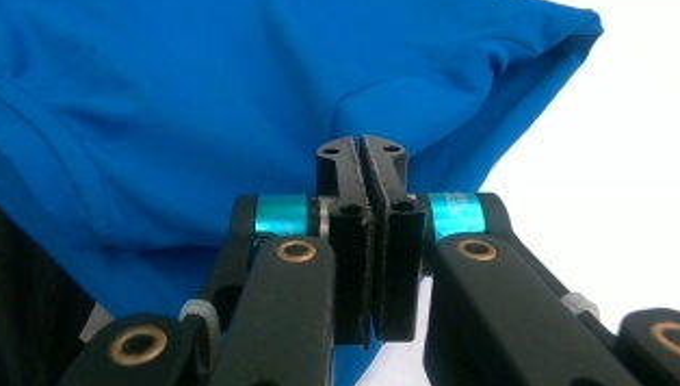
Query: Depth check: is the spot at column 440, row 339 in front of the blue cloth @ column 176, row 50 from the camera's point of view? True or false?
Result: True
